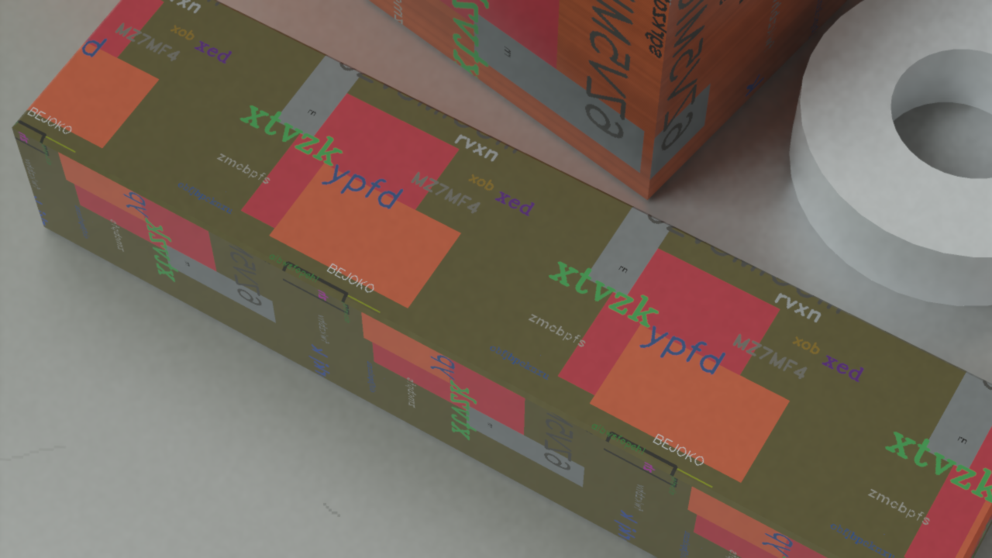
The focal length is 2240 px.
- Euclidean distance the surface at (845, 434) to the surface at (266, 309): 114 mm
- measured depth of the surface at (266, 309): 431 mm
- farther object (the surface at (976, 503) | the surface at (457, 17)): The surface at (457, 17)
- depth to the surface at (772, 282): 411 mm
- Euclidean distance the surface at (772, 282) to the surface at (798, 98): 66 mm
